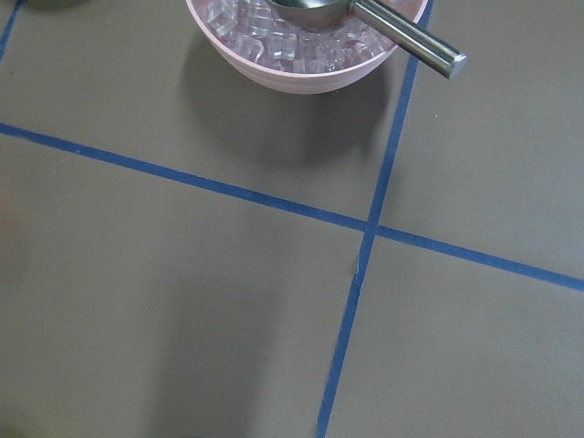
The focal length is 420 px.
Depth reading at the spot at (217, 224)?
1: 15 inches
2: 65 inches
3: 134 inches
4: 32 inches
1
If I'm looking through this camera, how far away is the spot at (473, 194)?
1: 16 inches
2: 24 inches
1
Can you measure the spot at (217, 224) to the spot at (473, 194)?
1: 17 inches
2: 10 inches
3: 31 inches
2
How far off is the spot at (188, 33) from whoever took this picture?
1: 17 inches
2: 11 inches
1
